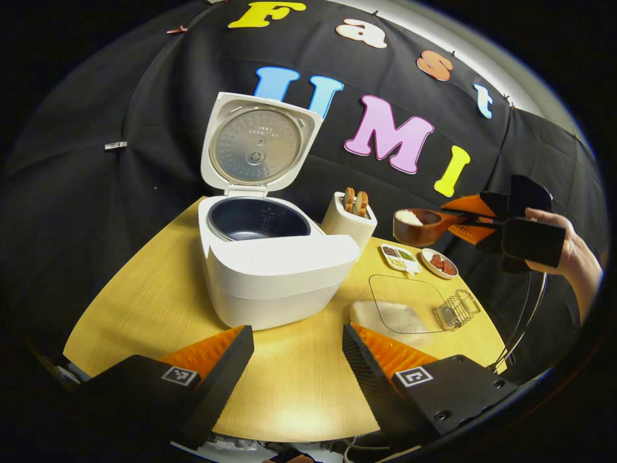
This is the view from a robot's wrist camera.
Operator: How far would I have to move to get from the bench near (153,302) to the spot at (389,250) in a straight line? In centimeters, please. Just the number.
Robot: 75.6
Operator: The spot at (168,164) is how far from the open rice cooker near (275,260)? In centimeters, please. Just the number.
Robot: 72.0
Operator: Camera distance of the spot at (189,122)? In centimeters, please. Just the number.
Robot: 55.9
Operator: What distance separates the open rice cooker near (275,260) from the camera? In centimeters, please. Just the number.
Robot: 23.6
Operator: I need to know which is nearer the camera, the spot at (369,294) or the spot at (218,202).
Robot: spot at (218,202)
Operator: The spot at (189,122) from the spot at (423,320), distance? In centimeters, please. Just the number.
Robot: 104.3
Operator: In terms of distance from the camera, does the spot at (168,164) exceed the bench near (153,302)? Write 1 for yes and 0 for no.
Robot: 1
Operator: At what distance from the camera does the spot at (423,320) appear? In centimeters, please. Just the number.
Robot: 43.9
